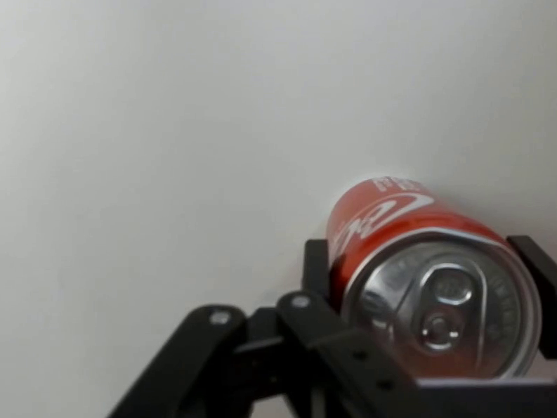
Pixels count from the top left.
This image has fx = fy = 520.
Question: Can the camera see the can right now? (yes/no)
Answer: yes

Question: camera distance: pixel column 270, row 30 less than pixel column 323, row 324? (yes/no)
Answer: no

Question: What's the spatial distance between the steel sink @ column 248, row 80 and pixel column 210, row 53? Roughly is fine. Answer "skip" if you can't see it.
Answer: skip

